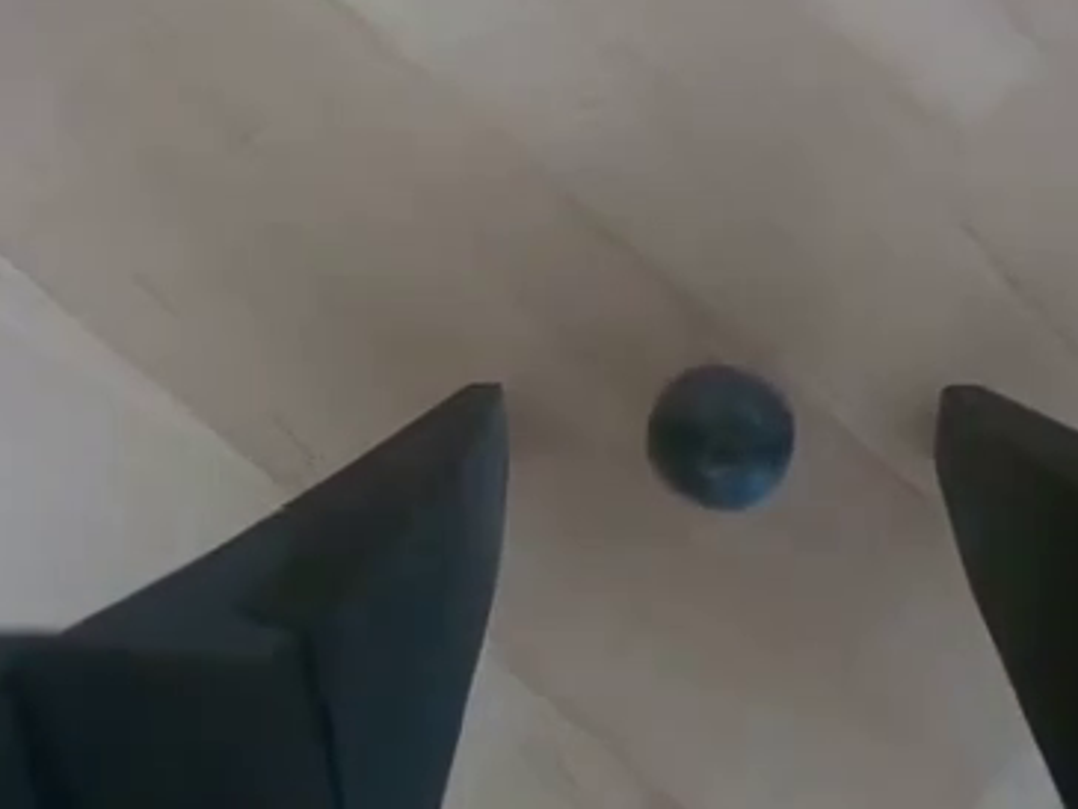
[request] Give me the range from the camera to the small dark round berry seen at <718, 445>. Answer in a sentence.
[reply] The depth of the small dark round berry seen at <718, 445> is 108 millimetres.
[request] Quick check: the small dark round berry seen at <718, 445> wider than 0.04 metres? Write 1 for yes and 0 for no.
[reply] 0
